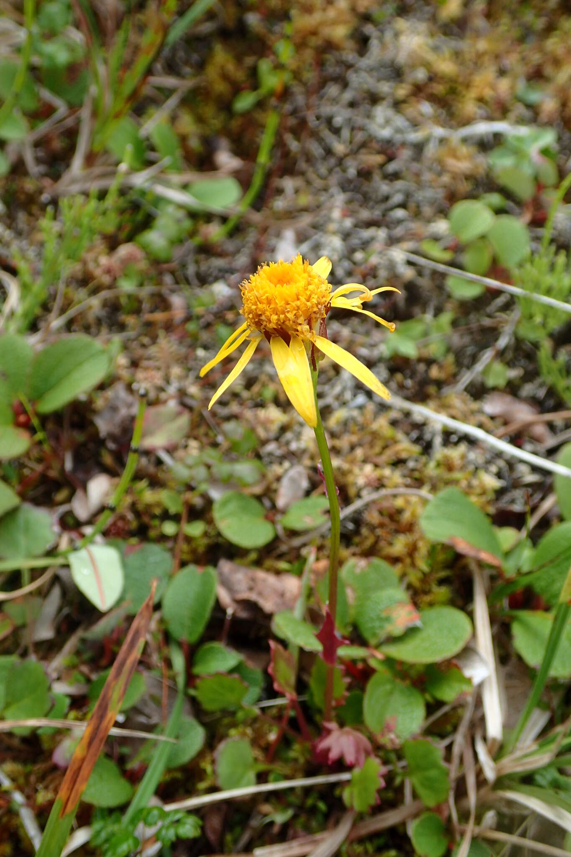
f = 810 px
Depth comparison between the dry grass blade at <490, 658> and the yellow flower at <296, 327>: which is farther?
the dry grass blade
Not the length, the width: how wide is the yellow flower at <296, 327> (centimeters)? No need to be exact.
3 centimetres
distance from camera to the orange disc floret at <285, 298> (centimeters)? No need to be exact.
14 centimetres
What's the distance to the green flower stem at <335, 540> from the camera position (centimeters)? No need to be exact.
14 centimetres
